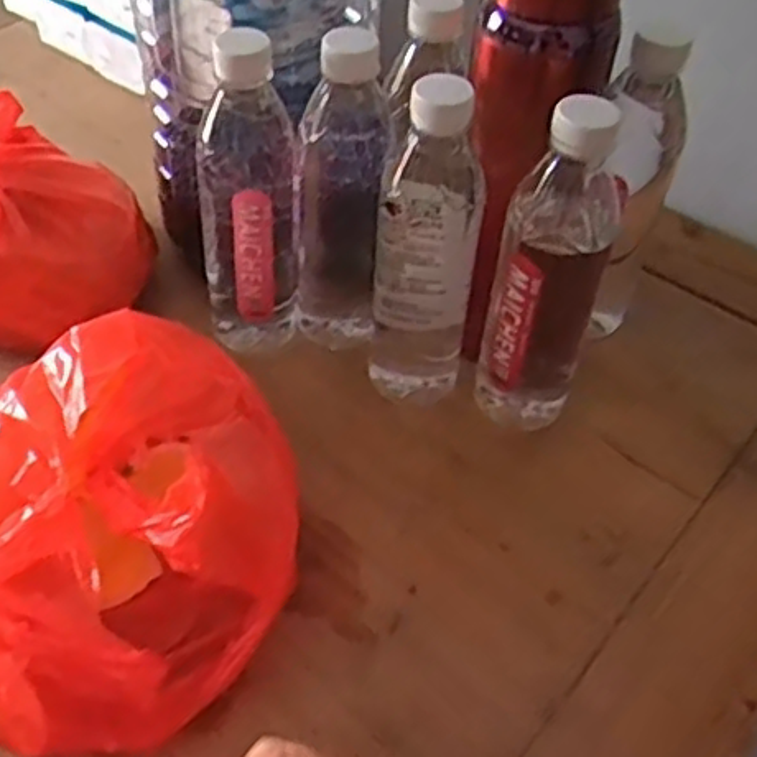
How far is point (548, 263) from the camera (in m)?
0.510
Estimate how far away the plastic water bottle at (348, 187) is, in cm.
57.7
